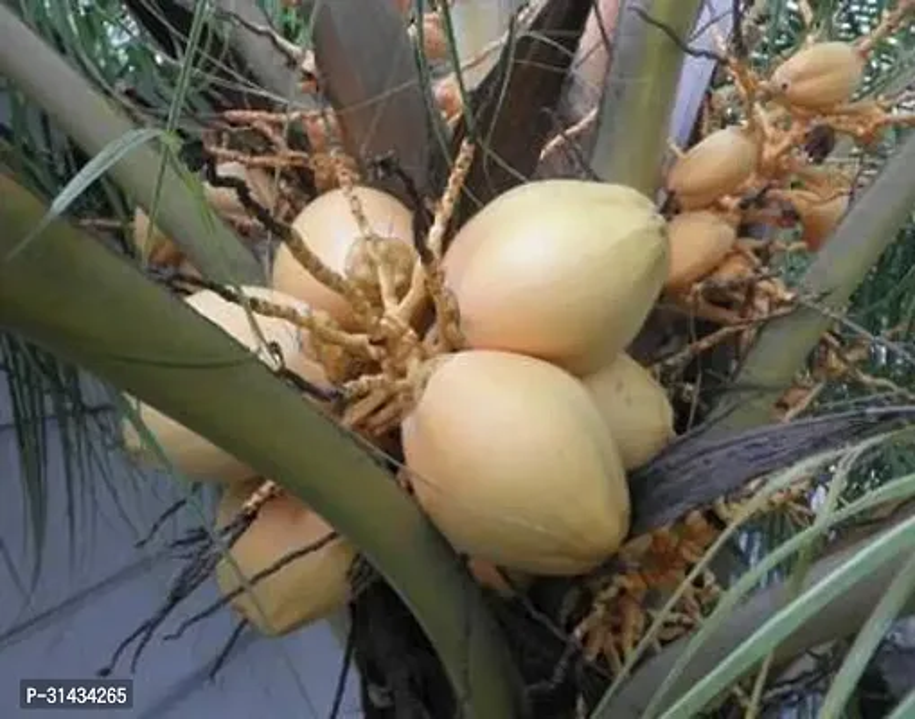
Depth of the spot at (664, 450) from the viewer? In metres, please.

1.938 m.

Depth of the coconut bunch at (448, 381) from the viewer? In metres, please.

1.799 m.

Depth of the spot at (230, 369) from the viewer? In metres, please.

1.556 m.

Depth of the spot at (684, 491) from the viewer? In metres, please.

1.871 m.

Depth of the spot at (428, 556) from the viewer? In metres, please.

1.846 m.

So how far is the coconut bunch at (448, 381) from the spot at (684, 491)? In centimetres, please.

21.1 cm.

